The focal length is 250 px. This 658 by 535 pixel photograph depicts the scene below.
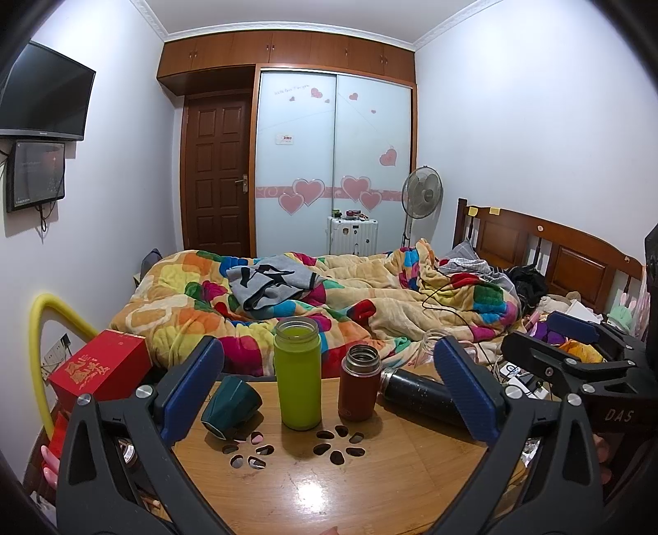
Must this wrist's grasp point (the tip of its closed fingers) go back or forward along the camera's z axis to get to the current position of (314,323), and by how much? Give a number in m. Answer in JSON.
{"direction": "forward", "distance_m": 0.187}

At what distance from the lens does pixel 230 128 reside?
7.666 ft

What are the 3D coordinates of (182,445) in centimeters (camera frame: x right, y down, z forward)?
(-22.2, 27.0, 26.3)

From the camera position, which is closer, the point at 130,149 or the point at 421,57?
the point at 130,149

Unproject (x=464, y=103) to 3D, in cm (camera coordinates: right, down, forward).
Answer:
(102.8, -124.2, 143.3)

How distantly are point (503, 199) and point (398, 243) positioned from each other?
126.6 centimetres

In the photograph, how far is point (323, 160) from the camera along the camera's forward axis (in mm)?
2118

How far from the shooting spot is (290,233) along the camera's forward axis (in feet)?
7.431

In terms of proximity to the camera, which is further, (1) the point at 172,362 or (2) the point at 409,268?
(2) the point at 409,268

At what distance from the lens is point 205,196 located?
2518 millimetres

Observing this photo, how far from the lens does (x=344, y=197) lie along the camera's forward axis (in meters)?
2.250

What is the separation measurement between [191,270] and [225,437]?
880 millimetres

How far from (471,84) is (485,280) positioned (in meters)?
1.540

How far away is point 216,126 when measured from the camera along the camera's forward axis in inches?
90.24

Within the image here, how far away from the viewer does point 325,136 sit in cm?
205.0

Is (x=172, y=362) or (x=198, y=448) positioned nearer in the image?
(x=198, y=448)

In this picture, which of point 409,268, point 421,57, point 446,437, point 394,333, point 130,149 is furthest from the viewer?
point 421,57

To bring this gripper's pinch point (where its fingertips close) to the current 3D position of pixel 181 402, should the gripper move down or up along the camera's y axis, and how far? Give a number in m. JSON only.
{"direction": "down", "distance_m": 0.018}

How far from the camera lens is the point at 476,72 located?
1.201 meters

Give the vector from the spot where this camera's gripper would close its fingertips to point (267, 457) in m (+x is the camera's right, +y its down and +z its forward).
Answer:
(-0.088, 0.235, 0.146)

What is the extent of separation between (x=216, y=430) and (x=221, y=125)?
2891mm

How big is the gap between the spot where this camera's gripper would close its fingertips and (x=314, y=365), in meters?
0.199

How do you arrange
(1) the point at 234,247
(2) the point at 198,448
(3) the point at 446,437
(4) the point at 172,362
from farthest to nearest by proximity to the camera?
(1) the point at 234,247, (4) the point at 172,362, (3) the point at 446,437, (2) the point at 198,448

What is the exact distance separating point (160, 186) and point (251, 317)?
211.5 cm

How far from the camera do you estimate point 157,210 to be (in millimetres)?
2015

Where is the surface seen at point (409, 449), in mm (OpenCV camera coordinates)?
(120, 273, 293)

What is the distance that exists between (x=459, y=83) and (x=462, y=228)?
119.2 cm
